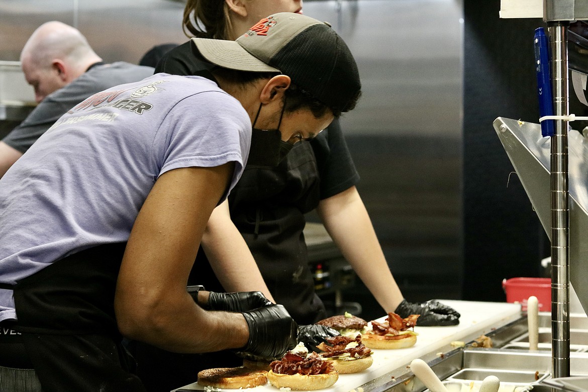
Give me the range from the camera to the toasted bun near (387,341). In metres, please.
Close to 2.06 m.
ok so the point at (128,129) and the black nitrile glove near (237,301), which one is further away from the camera in this shot
Farther: the black nitrile glove near (237,301)
camera to the black baseball cap distance pls
In metres, please.
1.79 m from the camera.
For this image, determine the depth of the hamburger bun near (232,378). In metres, please.
Looks like 1.78 m.
How much distance lies between the black nitrile glove near (237,301) and the toasted bun near (387,341), point to point in metres?
I get 0.32 m.
